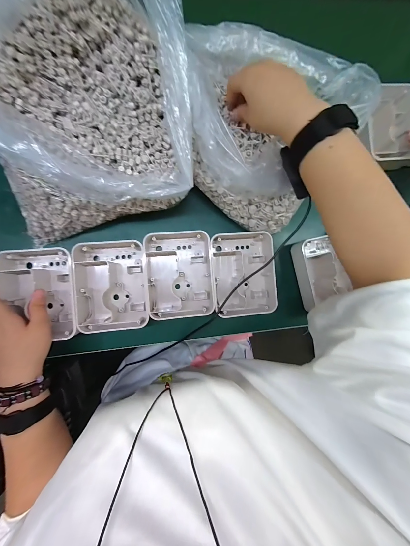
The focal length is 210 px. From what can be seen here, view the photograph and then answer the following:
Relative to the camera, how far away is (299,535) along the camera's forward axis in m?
0.13

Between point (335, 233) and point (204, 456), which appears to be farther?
point (335, 233)

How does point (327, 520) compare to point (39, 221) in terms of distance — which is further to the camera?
point (39, 221)

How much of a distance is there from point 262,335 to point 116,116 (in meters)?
0.51

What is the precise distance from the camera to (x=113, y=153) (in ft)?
0.83

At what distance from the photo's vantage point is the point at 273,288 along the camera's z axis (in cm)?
33.0

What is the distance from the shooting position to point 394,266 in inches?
7.64

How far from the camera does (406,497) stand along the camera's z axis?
0.12 m

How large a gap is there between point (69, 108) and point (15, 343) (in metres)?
0.29

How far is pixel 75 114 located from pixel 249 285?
0.33 m

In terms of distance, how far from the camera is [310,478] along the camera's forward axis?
0.14 metres

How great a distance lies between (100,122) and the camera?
24.7cm

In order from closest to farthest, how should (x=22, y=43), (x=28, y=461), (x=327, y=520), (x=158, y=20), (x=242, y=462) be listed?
(x=327, y=520) → (x=242, y=462) → (x=158, y=20) → (x=22, y=43) → (x=28, y=461)

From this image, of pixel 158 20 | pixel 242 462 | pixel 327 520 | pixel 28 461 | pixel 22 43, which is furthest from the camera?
pixel 28 461

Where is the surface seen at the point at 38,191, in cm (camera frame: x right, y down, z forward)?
(-20.4, -10.0, 25.7)

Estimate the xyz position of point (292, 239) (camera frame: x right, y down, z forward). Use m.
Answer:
(0.153, -0.058, 0.368)

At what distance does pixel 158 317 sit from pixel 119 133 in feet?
0.81

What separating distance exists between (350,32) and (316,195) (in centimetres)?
112.0

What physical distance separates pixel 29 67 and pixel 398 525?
486 millimetres

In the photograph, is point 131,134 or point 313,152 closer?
point 313,152

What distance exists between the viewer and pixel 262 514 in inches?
5.48

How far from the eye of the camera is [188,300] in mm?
340

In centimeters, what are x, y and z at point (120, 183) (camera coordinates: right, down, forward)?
(-9.1, -9.7, 22.7)
